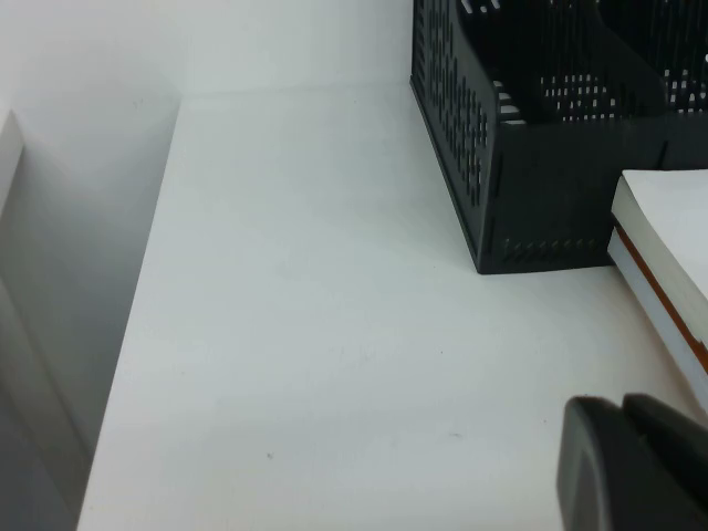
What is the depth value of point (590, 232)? 38.2 centimeters
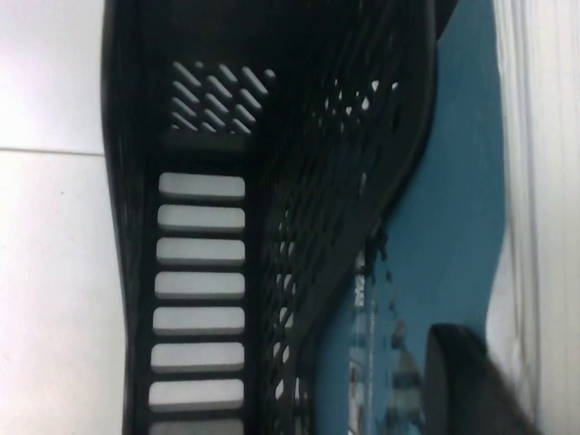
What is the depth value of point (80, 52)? 44.1 centimeters
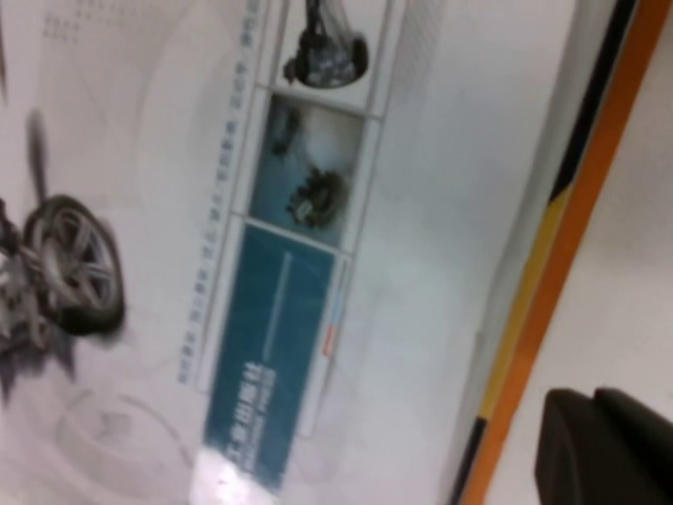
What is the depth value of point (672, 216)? 16.1 centimeters
